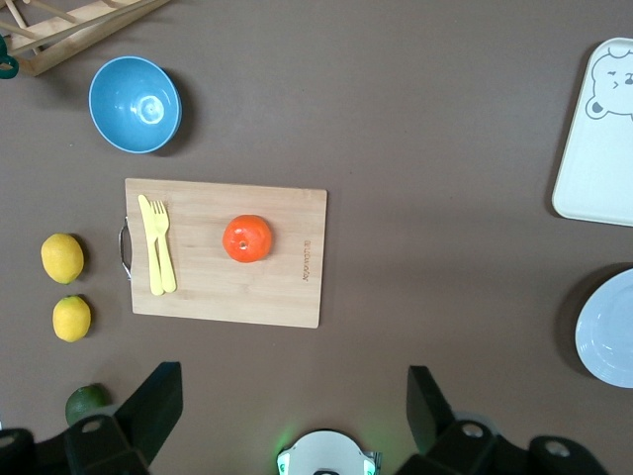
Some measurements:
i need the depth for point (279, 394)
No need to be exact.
~71 cm.
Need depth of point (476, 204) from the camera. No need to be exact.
~62 cm.
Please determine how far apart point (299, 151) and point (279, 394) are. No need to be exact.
~44 cm.
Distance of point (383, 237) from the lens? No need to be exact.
~64 cm.
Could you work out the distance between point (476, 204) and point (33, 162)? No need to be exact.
~74 cm.
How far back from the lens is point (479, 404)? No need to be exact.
~70 cm.
